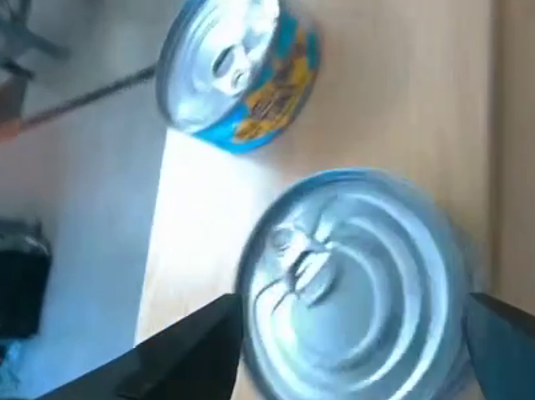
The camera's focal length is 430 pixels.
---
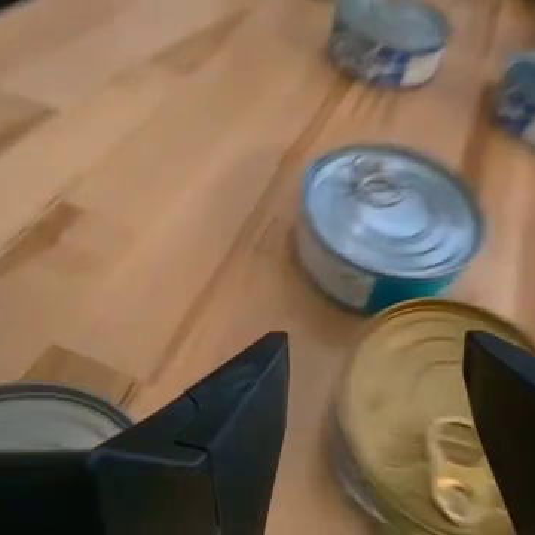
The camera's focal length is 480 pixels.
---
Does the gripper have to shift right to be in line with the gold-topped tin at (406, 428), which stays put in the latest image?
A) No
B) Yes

B

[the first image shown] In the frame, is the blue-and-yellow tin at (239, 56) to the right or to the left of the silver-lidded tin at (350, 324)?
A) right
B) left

B

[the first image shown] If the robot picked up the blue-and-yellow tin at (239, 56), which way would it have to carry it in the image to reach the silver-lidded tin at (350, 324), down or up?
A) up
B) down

B

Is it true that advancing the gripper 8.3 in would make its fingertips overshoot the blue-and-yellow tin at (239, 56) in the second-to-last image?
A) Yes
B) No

A

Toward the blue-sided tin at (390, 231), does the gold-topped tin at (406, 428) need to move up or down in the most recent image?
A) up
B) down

A

